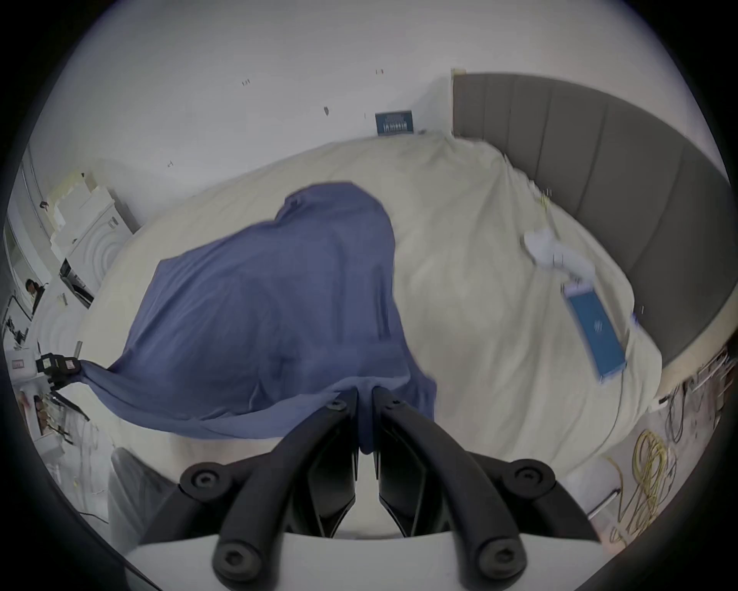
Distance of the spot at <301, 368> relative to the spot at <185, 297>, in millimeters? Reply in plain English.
The spot at <185, 297> and the spot at <301, 368> are 323 mm apart.
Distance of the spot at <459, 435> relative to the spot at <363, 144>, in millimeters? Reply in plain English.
The spot at <363, 144> and the spot at <459, 435> are 972 mm apart.
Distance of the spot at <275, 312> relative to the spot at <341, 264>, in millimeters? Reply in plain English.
The spot at <341, 264> and the spot at <275, 312> are 121 mm apart.
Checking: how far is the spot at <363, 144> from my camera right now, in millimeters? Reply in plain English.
Measured from the camera, the spot at <363, 144> is 765 mm away.
